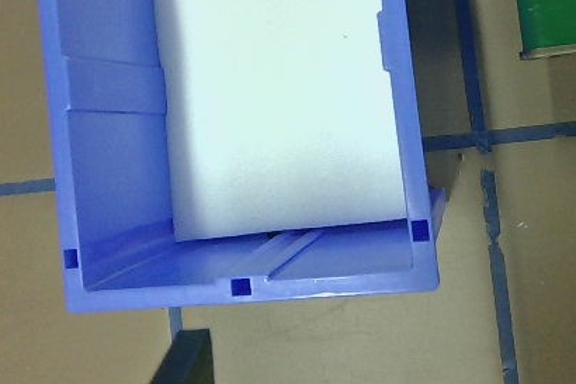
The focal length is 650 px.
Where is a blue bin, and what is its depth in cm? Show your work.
Pixel: (122, 255)
Endpoints: (44, 60), (407, 25)
Span in the image = √((407 − 44)² + (60 − 25)²) = 365 px
Physical span ≈ 20.0 cm
Distance from the camera = focal length × physical span ÷ span in the image = 650 × 20.0 ÷ 365 = 35.6 cm
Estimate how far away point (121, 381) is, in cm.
49.8
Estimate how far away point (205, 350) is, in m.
0.135
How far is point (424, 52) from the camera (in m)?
0.457
